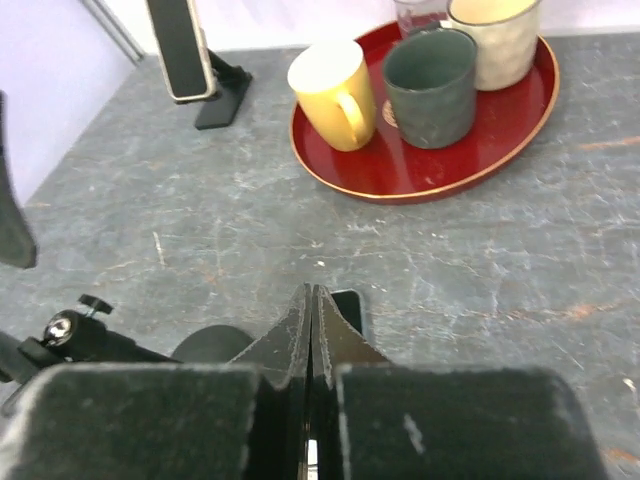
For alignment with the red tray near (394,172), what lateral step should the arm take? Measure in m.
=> Right: 0.088m.
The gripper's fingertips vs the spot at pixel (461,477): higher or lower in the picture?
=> Higher.
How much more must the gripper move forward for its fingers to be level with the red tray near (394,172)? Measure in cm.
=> 25.7cm.
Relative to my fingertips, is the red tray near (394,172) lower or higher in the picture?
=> Higher.
